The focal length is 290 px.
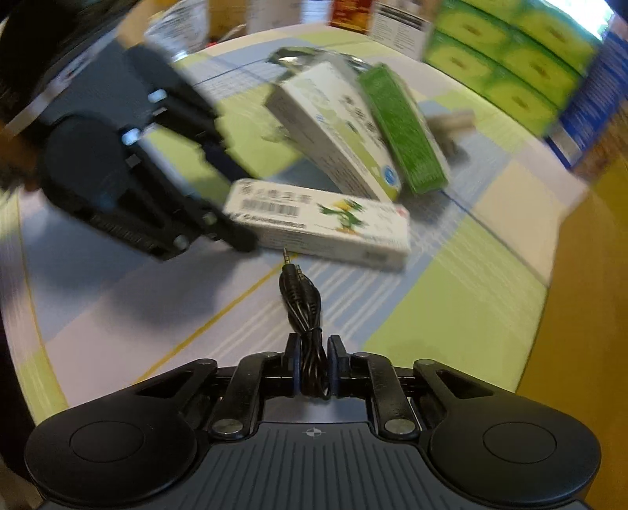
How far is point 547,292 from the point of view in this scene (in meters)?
0.215

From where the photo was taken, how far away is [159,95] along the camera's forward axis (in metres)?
0.129

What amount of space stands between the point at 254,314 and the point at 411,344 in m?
0.102

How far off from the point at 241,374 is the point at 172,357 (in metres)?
0.099

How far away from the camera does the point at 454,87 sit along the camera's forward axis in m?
0.394

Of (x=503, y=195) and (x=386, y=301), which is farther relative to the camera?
(x=503, y=195)

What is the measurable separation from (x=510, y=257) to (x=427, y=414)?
0.224 m

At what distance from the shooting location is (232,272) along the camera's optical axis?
0.190 metres

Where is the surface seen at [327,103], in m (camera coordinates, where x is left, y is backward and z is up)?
(-0.010, -0.187, 0.121)

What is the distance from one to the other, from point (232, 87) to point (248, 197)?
0.226 m

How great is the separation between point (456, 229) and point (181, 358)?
0.234 m

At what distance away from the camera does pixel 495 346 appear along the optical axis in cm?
18.5

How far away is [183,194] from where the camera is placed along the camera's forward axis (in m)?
0.131

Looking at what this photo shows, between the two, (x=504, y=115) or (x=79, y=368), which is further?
(x=504, y=115)

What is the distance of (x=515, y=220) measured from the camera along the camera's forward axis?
0.252 meters

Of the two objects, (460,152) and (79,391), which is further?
(460,152)

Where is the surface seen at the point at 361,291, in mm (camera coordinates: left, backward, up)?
(-32, -195, -13)

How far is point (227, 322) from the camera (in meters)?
0.173

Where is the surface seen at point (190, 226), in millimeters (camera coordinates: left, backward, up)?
(63, -140, 23)

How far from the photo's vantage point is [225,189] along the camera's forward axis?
225mm

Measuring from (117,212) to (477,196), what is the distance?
299 mm

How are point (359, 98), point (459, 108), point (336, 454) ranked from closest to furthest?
point (336, 454) < point (359, 98) < point (459, 108)

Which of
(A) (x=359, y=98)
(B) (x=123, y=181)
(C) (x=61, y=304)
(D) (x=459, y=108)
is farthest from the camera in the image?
(D) (x=459, y=108)
